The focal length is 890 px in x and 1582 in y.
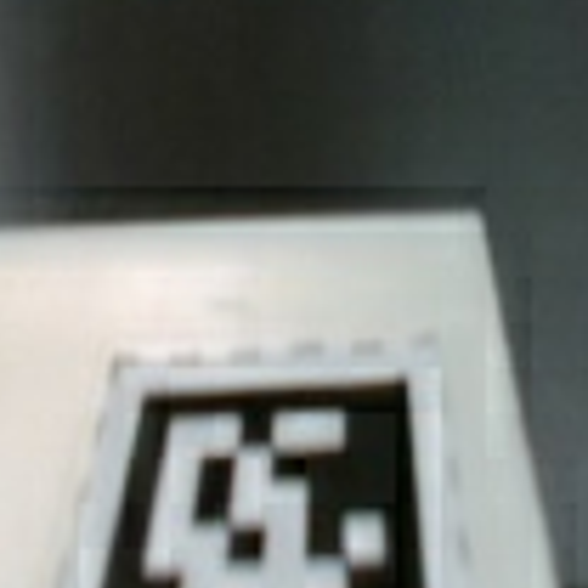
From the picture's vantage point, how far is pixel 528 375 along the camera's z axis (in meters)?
0.151

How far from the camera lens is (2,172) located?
0.149 m

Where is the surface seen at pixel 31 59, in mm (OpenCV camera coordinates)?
(-42, -21, 144)

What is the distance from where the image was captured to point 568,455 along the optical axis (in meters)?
0.153

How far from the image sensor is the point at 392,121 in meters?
0.142

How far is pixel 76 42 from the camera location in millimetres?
143

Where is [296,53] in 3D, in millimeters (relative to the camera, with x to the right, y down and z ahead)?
(0, -21, 141)

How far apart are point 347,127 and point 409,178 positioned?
11 mm

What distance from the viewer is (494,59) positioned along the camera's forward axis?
13.9 cm

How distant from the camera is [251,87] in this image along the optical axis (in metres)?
0.143

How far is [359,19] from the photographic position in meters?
0.139

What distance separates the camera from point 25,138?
5.80 inches

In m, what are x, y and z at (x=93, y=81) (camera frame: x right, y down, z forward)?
(-0.032, -0.019, 0.144)
